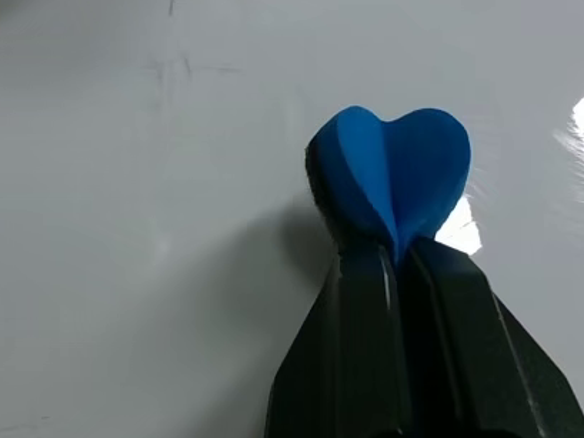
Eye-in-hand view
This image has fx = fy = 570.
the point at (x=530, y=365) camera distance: 0.066 m.
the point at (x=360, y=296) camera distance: 0.071 m.
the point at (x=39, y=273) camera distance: 0.111 m.
